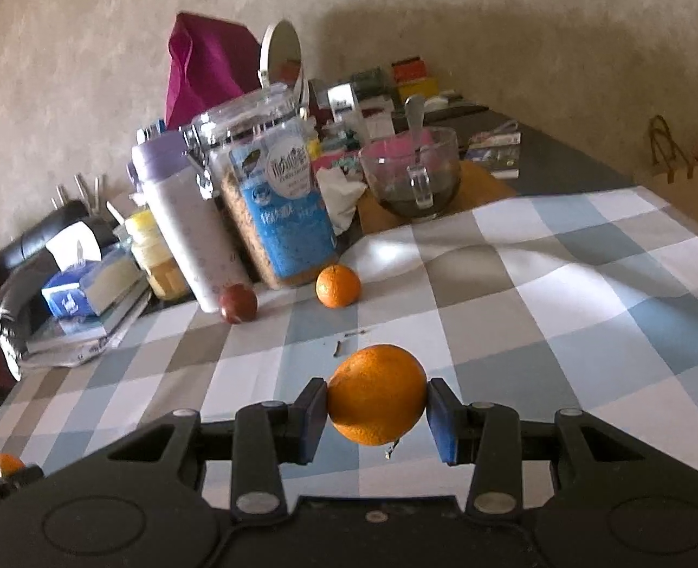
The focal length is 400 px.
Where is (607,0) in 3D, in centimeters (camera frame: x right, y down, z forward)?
(96.5, -110.6, 102.7)

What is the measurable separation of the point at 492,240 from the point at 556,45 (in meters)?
1.334

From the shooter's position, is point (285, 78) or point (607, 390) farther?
point (285, 78)

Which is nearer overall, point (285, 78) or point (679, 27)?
point (285, 78)

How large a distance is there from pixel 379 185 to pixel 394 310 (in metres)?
0.134

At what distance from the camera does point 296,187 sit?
359mm

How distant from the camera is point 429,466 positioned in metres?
0.193

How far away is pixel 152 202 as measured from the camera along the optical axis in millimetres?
359

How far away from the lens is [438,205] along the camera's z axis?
373mm

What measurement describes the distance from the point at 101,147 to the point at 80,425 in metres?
1.559

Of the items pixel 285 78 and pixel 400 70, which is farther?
pixel 400 70

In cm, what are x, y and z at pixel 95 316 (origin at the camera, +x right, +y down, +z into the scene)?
(-35.6, 4.4, 48.4)

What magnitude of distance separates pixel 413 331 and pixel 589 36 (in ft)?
5.057

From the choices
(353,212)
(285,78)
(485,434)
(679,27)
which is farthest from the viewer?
(679,27)

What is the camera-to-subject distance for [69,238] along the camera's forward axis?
1.651 feet

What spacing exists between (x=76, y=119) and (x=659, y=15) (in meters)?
2.512

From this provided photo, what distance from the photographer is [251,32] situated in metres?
1.217

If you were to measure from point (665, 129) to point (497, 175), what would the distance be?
1.470 metres

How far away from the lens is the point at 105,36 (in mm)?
1189

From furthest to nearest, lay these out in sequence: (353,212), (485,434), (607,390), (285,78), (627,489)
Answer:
1. (285,78)
2. (353,212)
3. (607,390)
4. (485,434)
5. (627,489)

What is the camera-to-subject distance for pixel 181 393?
1.024ft

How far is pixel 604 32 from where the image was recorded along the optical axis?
3.605ft

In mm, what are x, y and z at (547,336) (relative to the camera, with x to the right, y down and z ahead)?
(129, 34, 240)
